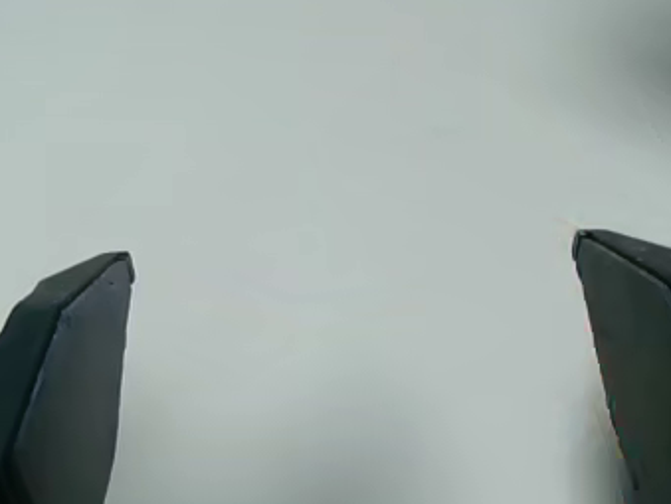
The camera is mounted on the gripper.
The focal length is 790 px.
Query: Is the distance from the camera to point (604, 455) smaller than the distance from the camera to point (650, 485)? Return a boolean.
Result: False
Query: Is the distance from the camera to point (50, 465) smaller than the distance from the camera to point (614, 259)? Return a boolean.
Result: True
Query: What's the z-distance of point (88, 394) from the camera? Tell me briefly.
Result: The depth of point (88, 394) is 102 mm.
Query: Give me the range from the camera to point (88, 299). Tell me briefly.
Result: The distance between the lens and point (88, 299) is 106 mm.
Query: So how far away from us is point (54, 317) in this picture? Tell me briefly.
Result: Point (54, 317) appears at a camera distance of 97 mm.
